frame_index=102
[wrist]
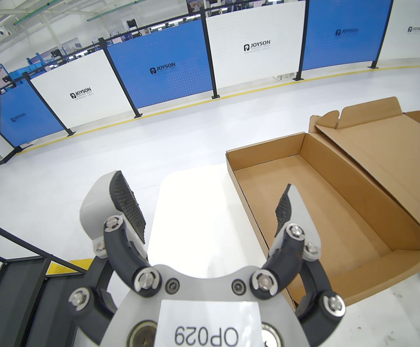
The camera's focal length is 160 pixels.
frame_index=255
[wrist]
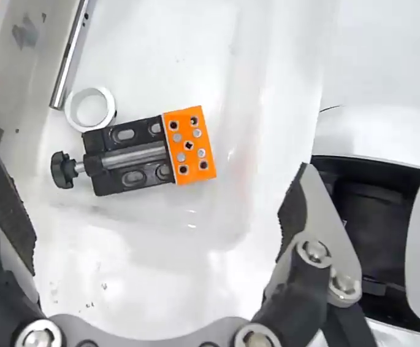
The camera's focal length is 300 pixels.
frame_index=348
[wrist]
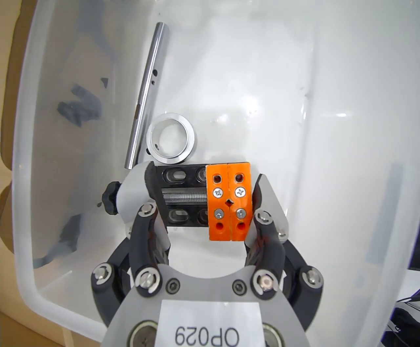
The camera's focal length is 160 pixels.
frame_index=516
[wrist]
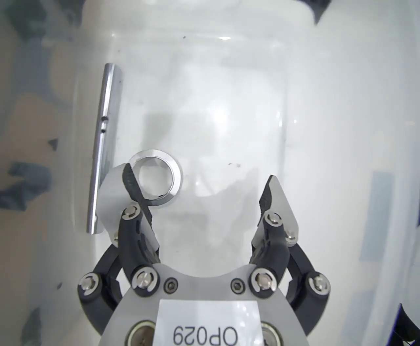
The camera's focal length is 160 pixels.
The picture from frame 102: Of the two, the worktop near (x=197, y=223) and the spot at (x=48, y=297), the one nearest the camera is the worktop near (x=197, y=223).
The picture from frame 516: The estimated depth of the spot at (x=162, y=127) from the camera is 0.14 metres.
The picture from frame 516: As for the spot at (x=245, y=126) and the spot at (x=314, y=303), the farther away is the spot at (x=245, y=126).
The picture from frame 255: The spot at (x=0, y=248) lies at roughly 0.07 metres from the camera.
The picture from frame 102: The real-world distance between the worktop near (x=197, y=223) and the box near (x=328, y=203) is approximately 0.28 metres.
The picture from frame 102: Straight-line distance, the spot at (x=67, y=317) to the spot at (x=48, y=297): 0.22 metres.
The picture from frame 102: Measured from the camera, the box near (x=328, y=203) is 0.31 metres away.
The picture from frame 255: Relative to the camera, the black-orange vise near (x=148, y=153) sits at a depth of 0.24 metres.
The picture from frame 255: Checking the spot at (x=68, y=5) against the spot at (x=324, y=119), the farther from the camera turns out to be the spot at (x=324, y=119).
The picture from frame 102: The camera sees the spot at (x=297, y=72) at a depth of 2.31 metres.
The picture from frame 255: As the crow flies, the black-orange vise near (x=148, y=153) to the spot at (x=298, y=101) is 0.16 metres.
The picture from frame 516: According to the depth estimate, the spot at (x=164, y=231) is 0.14 metres from the camera.
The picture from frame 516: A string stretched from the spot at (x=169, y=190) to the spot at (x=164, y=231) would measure 0.04 metres.
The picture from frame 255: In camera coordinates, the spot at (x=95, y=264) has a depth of 0.25 metres.
